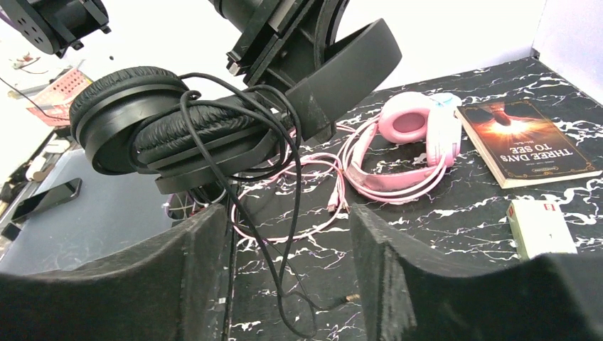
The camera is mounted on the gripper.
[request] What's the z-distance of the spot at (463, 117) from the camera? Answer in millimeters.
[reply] ~607 mm
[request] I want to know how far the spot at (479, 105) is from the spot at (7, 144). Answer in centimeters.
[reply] ~120.5 cm
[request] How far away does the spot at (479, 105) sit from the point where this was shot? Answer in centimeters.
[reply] ~62.5 cm
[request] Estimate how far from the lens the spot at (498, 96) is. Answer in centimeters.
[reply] ~65.1 cm
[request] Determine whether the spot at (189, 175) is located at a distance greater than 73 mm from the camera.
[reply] Yep
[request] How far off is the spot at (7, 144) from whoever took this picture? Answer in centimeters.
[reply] ~84.9 cm
